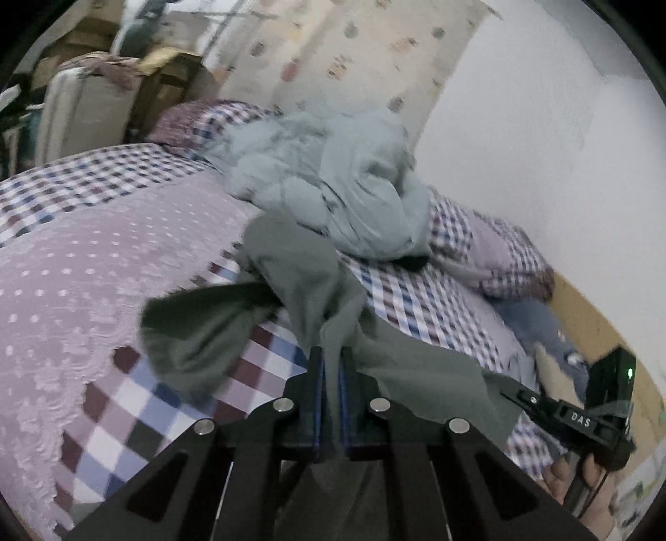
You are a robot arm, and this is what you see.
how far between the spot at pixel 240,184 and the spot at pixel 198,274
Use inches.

13.8 inches

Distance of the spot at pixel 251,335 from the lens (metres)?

0.237 metres

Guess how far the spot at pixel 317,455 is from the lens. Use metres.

0.064 metres

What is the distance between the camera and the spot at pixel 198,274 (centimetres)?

28.6 centimetres

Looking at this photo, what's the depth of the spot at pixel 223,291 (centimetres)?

23.2 centimetres

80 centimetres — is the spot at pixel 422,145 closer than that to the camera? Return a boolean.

False

